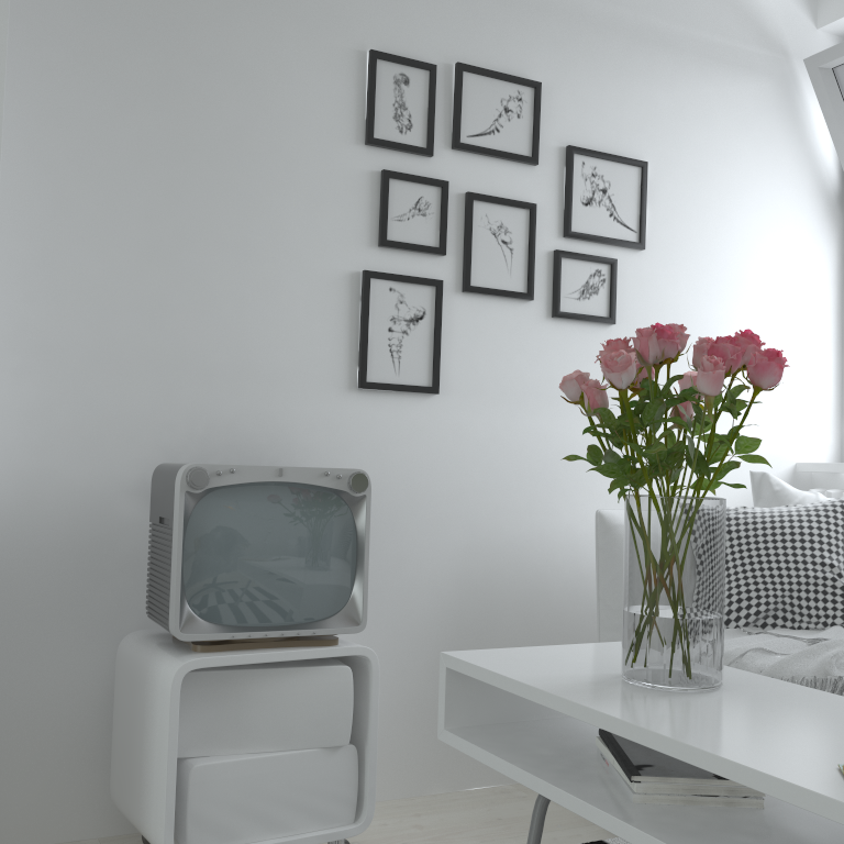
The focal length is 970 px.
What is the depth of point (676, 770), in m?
1.543
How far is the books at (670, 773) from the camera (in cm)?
154.6
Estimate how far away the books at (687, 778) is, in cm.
155.1
